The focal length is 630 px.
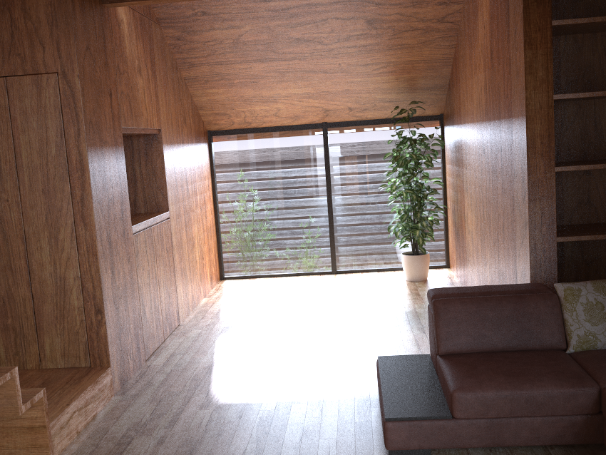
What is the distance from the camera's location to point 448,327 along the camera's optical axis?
310 centimetres

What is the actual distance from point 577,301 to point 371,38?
2.97 m

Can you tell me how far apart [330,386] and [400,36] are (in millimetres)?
2998

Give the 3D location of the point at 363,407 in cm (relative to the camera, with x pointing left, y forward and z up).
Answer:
(-31, 329, -93)

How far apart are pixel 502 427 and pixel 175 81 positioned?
154 inches

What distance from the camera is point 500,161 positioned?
3.95 metres

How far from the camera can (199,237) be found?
5866mm

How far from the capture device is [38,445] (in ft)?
9.59

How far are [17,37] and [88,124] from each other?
588 millimetres

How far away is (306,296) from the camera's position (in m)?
5.71

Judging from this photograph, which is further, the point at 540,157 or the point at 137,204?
the point at 137,204

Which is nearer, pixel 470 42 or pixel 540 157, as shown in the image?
pixel 540 157

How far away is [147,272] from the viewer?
14.4 ft

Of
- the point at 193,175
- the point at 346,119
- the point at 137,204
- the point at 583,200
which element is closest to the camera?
the point at 583,200

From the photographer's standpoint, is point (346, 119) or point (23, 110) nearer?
point (23, 110)

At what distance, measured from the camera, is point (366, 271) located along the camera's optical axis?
6.53 metres

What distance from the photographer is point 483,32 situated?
420 centimetres

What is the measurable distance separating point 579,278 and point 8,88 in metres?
3.49

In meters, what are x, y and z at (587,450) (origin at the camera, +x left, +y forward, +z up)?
(-1.21, 2.70, -0.95)

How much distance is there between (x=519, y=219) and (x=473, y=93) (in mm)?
1431

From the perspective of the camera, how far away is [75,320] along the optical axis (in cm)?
364

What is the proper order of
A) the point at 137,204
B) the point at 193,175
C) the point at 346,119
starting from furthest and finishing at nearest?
the point at 346,119 → the point at 193,175 → the point at 137,204

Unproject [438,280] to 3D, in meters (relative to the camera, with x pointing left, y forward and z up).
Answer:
(-1.28, 5.95, -0.50)
